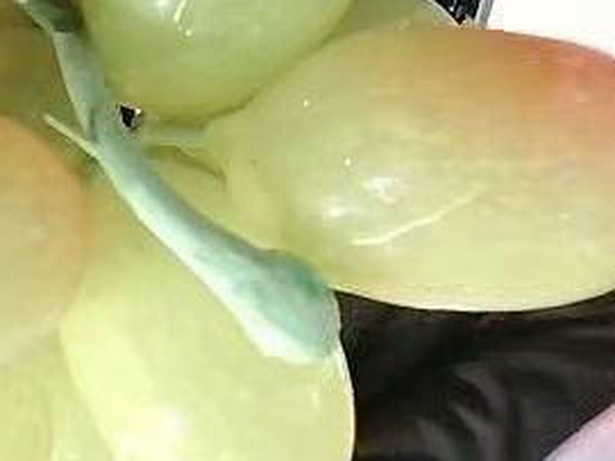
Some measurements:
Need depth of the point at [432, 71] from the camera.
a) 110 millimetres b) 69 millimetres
b) 69 millimetres
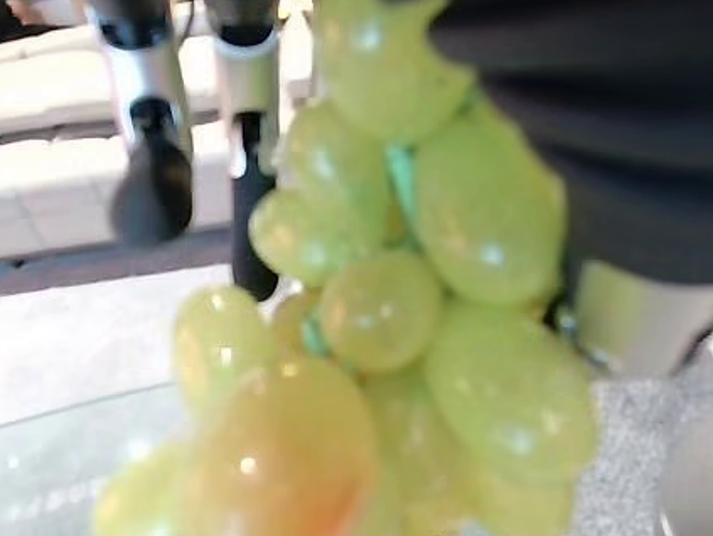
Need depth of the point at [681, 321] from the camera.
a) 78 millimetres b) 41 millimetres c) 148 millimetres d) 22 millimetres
a) 78 millimetres
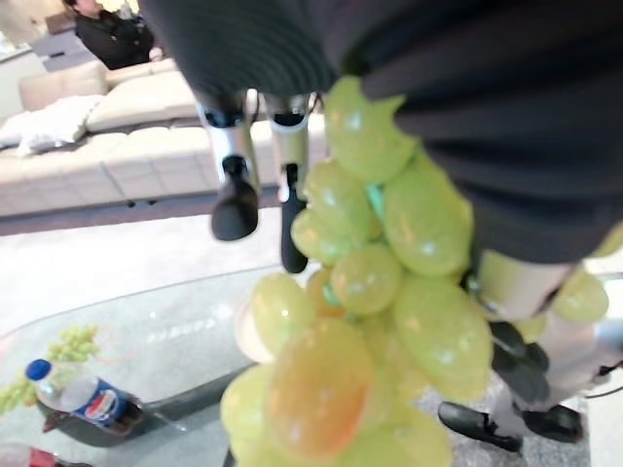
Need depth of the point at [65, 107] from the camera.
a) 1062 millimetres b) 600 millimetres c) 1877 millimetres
c) 1877 millimetres
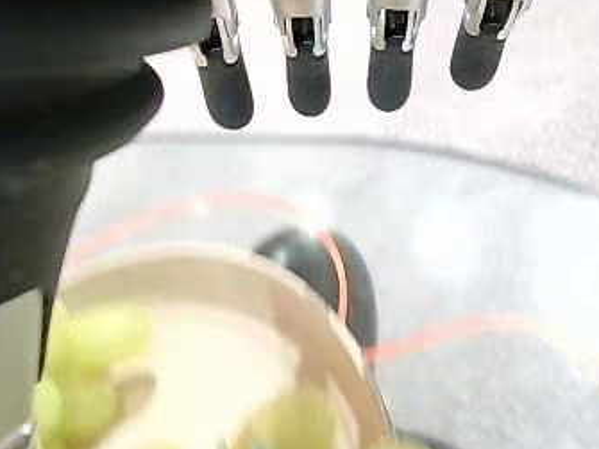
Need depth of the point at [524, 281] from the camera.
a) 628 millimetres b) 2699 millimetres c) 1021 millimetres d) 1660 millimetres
a) 628 millimetres
